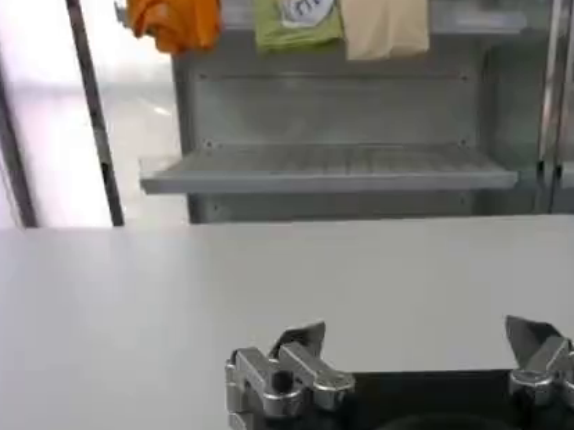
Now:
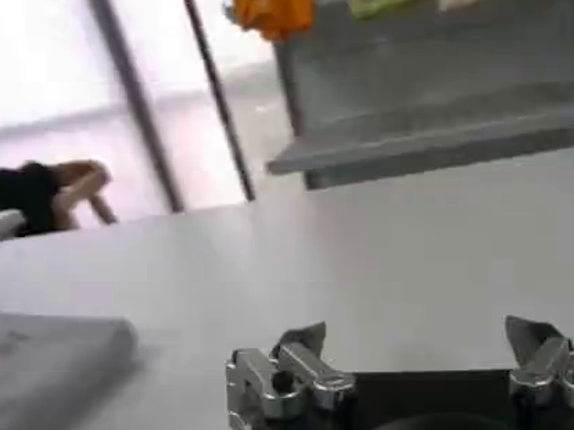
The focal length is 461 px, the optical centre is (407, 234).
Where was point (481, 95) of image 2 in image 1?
[383, 143]
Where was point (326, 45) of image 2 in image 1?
[229, 68]
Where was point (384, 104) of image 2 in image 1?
[284, 137]
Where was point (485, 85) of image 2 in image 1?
[387, 134]
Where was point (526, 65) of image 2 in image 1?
[427, 122]
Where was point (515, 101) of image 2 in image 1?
[413, 154]
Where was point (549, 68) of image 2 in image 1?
[448, 128]
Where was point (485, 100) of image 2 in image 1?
[386, 149]
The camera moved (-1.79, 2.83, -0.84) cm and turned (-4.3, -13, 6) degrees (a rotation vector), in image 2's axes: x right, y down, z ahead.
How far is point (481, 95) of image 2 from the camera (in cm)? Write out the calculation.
Same point in image 1: (383, 143)
Lens distortion: small
Corrected for the turn = (383, 143) rotated by (4.3, 13, -6) degrees = (477, 103)
Shift in y = 103 − 95 = 8 px, too small to triangulate
Estimated depth ≈ 143.0 cm
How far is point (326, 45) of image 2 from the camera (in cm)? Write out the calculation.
Same point in image 1: (229, 68)
Lens distortion: small
Corrected for the turn = (229, 68) rotated by (4.3, 13, -6) degrees = (321, 53)
Shift in y = 53 − 45 = 8 px, too small to triangulate
Estimated depth ≈ 138.3 cm
